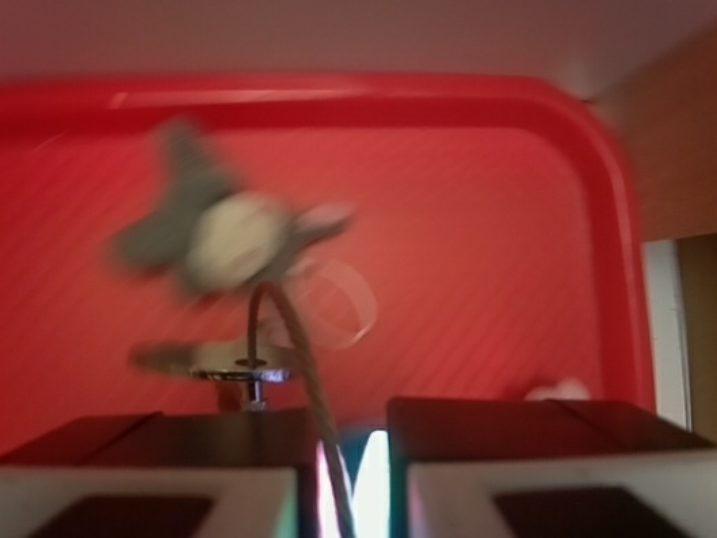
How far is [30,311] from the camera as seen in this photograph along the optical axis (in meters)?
0.166

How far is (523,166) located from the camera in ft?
0.701

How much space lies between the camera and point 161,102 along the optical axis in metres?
0.177

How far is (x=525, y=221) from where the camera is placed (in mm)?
211

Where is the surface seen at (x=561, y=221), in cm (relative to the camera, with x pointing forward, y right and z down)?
(21.5, 9.7, -2.3)

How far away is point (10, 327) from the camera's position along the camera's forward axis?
0.538ft

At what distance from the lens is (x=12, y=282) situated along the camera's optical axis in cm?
16.5

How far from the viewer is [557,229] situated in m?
0.214

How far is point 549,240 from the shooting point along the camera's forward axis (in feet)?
0.698

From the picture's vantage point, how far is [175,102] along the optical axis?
0.583 feet
